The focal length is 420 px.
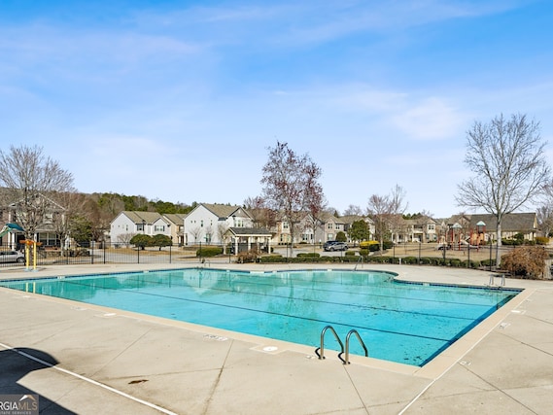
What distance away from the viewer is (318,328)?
1326cm

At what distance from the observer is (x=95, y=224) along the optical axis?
7343cm

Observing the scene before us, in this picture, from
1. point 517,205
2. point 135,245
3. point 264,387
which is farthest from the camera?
point 135,245

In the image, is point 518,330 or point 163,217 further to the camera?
point 163,217

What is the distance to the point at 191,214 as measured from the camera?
230 ft

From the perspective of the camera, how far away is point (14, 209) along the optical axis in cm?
4266

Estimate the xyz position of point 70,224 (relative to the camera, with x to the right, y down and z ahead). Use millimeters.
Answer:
(-20043, 1717, 41524)

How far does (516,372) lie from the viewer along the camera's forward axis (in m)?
6.95

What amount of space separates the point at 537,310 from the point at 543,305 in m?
1.11

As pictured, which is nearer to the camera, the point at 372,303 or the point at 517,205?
the point at 372,303

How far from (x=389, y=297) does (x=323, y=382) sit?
42.4ft

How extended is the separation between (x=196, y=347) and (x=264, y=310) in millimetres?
7831

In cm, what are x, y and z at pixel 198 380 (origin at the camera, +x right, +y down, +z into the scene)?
(-124, 276, 674)

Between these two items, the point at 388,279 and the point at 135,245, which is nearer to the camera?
the point at 388,279

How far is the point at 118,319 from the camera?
39.0 ft

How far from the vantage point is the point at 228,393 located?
20.3ft

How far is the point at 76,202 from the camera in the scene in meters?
46.0

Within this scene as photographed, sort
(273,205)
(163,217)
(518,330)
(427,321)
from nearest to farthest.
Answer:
(518,330), (427,321), (273,205), (163,217)

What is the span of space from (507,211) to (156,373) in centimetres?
3171

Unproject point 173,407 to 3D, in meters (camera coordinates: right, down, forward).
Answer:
(-1.39, 2.70, 5.71)

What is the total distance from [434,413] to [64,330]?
346 inches

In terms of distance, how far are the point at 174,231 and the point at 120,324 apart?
65.7 metres

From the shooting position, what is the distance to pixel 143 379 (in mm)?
6825
